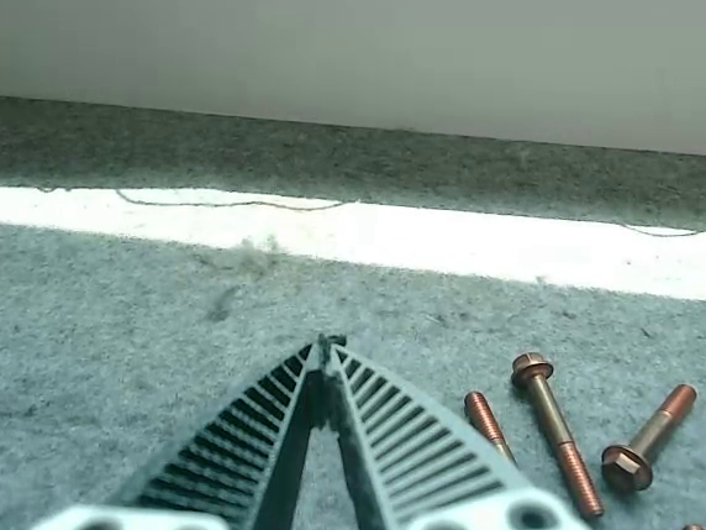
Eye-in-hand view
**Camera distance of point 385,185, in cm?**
Its depth is about 40.3 centimetres.

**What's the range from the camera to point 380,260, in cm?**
About 34.0 centimetres from the camera.

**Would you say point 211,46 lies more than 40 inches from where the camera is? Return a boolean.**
false

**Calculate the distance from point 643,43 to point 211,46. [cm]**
My estimate is 32.8 centimetres.

